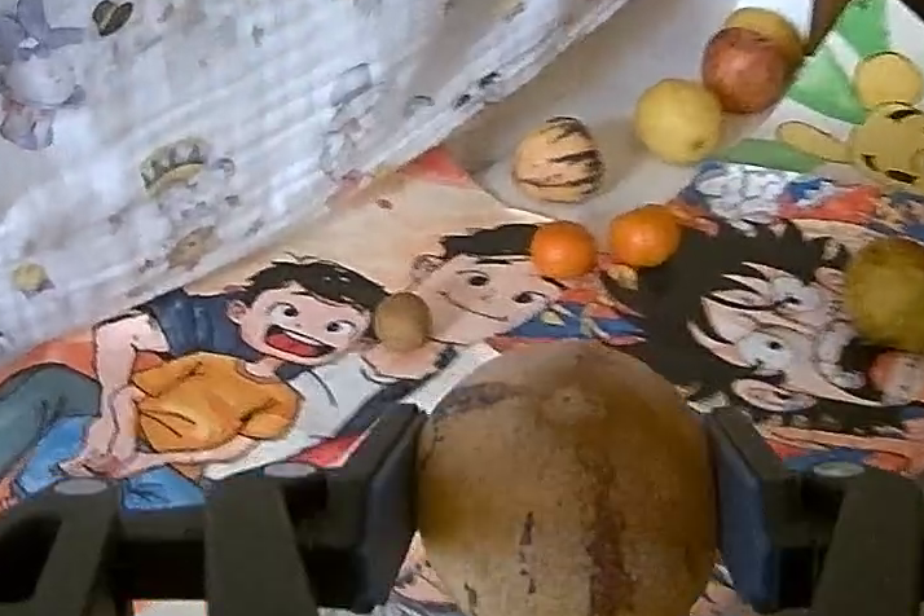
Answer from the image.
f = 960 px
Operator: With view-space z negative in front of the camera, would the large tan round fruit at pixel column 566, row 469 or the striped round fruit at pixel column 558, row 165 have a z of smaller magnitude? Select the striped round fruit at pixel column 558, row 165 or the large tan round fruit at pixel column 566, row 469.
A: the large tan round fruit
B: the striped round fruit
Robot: A
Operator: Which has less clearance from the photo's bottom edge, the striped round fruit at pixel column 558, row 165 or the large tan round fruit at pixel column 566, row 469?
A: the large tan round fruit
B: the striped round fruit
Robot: A
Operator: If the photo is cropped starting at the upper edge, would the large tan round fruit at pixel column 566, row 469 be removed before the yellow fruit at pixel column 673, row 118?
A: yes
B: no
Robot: B
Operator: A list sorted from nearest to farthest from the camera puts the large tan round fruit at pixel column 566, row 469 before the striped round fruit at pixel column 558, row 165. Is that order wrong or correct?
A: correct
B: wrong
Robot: A
